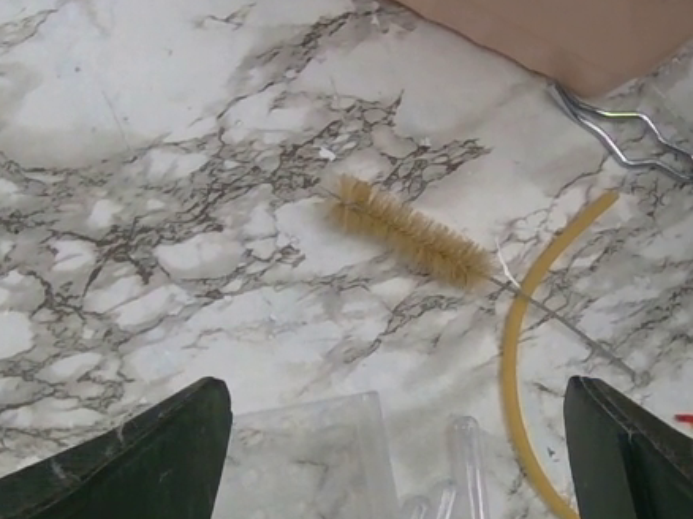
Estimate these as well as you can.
**Question:** Need the left-right offset of the long tan rubber tube seen at <597, 208> wrt the fingertips.
**Answer:** 103 millimetres right

**Question:** how far ahead along the gripper direction is the long tan rubber tube seen at <597, 208>
**Answer:** around 215 millimetres

**Question:** Tell me the sideways offset of the bristle brush seen at <369, 212> relative to the end effector.
**Answer:** 23 millimetres left

